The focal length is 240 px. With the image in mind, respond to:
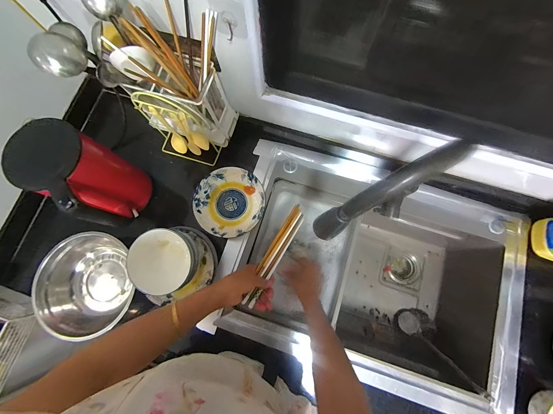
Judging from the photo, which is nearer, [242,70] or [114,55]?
[114,55]

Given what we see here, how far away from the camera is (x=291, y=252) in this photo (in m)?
0.66

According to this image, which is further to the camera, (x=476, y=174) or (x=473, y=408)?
(x=476, y=174)

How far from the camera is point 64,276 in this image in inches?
22.20

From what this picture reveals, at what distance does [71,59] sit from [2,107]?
12.06 inches

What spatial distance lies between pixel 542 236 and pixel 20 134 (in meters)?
1.12

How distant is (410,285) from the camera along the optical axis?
2.599 ft

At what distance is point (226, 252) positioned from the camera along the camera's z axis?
0.60 m

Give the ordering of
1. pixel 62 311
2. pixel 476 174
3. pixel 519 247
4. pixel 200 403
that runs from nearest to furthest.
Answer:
pixel 200 403 < pixel 62 311 < pixel 519 247 < pixel 476 174

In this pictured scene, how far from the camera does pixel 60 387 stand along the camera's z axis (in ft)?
0.92

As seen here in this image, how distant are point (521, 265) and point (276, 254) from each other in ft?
1.99

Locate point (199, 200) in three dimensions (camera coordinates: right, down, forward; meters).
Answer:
(-0.194, -0.017, 0.602)

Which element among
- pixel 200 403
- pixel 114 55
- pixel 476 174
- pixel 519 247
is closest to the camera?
pixel 200 403

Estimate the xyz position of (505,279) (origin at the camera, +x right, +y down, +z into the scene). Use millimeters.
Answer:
(562, 179, 581)

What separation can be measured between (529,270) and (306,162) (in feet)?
1.98

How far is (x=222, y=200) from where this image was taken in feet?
2.01

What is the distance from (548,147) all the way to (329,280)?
548 millimetres

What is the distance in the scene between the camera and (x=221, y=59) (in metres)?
0.51

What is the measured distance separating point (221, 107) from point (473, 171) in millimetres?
765

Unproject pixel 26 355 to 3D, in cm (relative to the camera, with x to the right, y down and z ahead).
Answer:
(-79.1, 47.0, 75.1)

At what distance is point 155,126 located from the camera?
0.61 meters

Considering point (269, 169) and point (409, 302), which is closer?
point (269, 169)

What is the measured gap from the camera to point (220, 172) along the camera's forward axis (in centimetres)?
61.2
